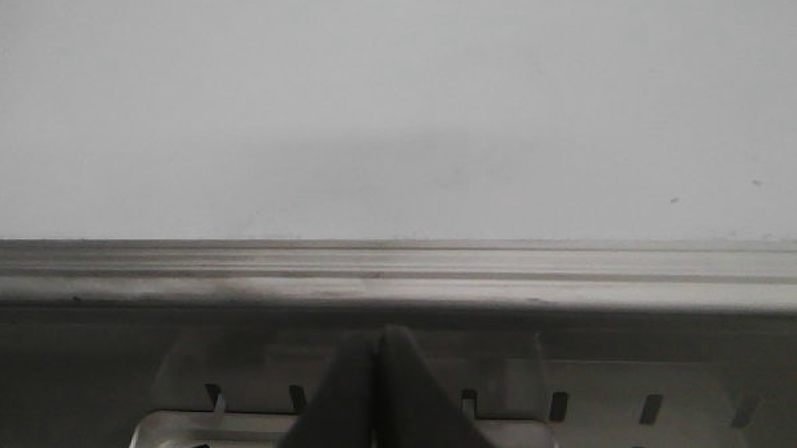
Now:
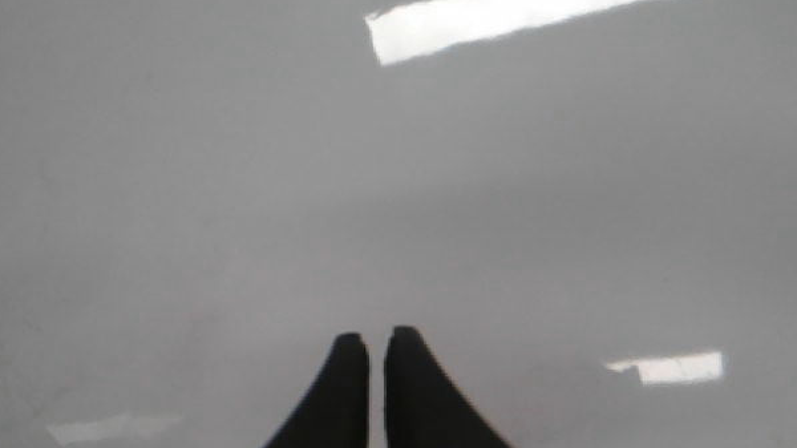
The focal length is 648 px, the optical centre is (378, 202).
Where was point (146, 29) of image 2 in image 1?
out of view
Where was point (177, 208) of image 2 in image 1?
out of view
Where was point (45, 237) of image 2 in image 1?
out of view
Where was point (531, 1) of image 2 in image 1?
out of view
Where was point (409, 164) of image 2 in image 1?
out of view
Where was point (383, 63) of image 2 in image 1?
out of view
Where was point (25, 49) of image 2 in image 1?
out of view
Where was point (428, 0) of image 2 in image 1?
out of view
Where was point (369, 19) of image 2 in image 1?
out of view
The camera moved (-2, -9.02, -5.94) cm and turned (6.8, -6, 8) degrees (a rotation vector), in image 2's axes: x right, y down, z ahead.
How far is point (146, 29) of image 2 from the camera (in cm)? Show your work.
Same point in image 1: out of view, so can't triangulate
Estimated depth ≈ 32.3 cm
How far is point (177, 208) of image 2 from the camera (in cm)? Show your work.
Same point in image 1: out of view, so can't triangulate
Estimated depth ≈ 30.7 cm
